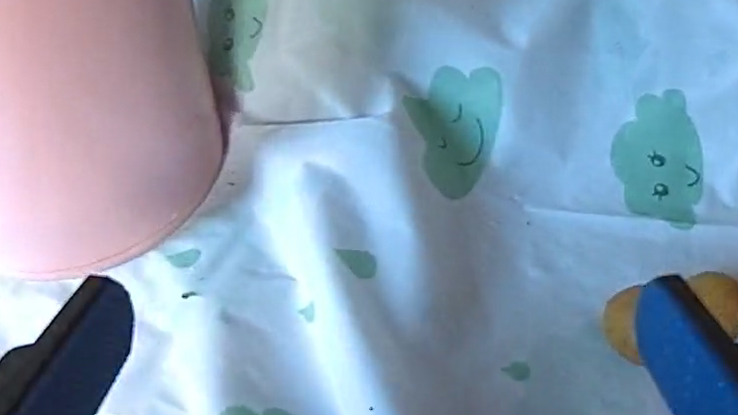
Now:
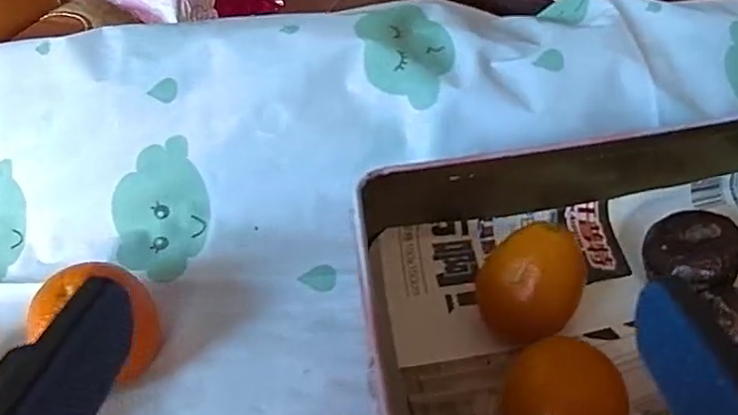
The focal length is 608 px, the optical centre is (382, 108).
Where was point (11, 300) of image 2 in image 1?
[724, 240]
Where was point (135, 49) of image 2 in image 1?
out of view
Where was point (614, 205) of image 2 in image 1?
out of view
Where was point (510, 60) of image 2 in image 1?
out of view
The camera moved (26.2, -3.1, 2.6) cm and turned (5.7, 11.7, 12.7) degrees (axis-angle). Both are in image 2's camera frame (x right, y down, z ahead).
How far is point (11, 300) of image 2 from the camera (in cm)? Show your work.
Same point in image 1: (724, 240)
Lens distortion: too large to triangulate
Estimated depth ≈ 21.3 cm
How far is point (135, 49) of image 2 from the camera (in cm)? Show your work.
Same point in image 1: out of view, so can't triangulate
Estimated depth ≈ 27.4 cm
